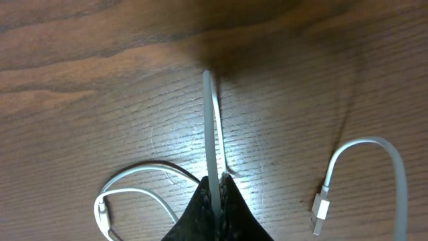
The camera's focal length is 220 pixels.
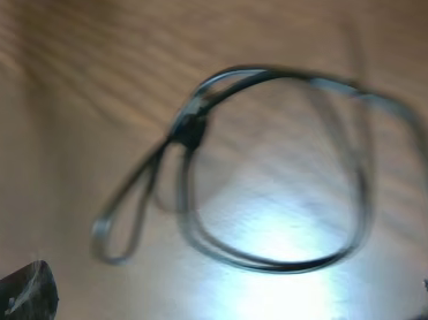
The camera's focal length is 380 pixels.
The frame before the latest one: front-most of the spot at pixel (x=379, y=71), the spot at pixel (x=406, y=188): The spot at pixel (x=379, y=71).
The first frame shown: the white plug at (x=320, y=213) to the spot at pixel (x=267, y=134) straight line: 76 millimeters.
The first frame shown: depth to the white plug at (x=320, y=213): 163 millimeters.
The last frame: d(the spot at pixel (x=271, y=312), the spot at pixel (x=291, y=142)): 115 millimeters.
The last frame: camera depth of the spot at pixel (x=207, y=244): 264 millimeters.
